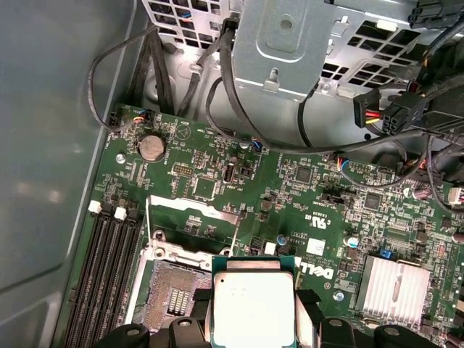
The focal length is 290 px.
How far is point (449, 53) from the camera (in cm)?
15.4
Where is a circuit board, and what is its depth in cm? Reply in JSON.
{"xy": [334, 224], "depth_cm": 22.6}
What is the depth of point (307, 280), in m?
0.225
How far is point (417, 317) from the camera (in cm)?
21.2
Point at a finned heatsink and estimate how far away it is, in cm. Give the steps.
Pixel: (394, 288)
Opposite edges: (361, 283), (424, 297)
Span in pixels = √((424 − 361)² + (297 − 283)²) = 65 px
True span ≈ 4.6 cm
Distance = focal length × true span ÷ span in pixels = 290 × 4.6 ÷ 65 = 20.5 cm
